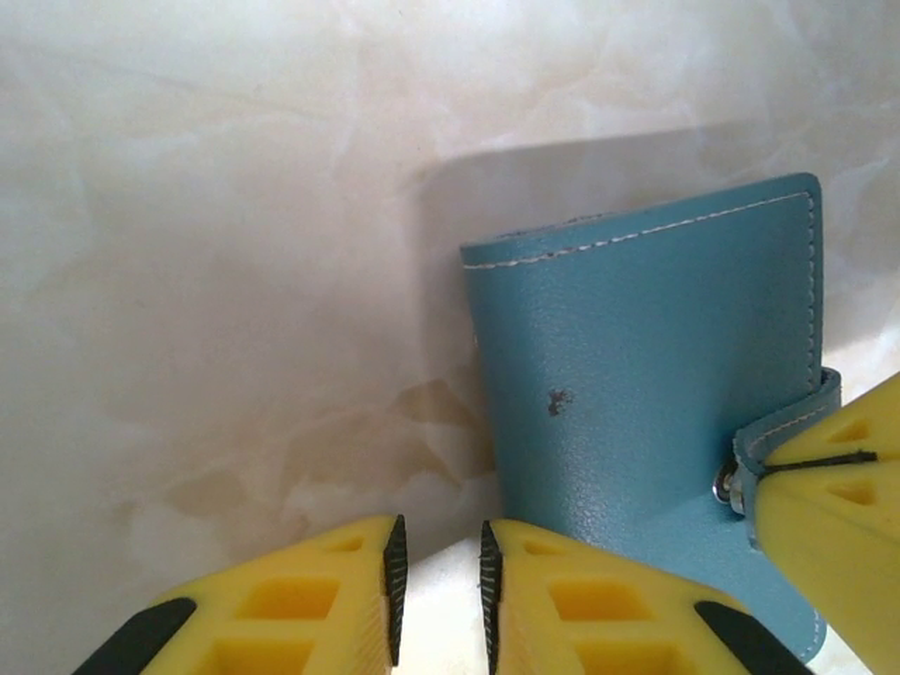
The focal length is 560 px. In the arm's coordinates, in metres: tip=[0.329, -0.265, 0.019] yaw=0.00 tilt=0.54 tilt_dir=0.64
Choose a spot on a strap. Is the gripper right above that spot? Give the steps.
Strap: at (781, 429)
Spot straight below the gripper: (434, 532)
Gap right in the image ≈ 0.056 m
Gap up in the image ≈ 0.018 m
Image right, in the arm's axes = (cos(yaw), sin(yaw)) = (cos(0.00), sin(0.00)) = (1.000, 0.000)
Image up, in the arm's axes = (-sin(yaw), cos(yaw)) = (0.000, 1.000)
Move = gap right · image right + gap up · image up = 0.056 · (1.000, 0.000) + 0.018 · (0.000, 1.000) = (0.056, 0.018) m
Target = tip + move = (0.329, -0.265) + (0.056, 0.018) = (0.385, -0.247) m
Length of the move = √(0.056² + 0.018²) = 0.059 m
Lined up (within 0.02 m)? 0.059 ≥ 0.02, so no
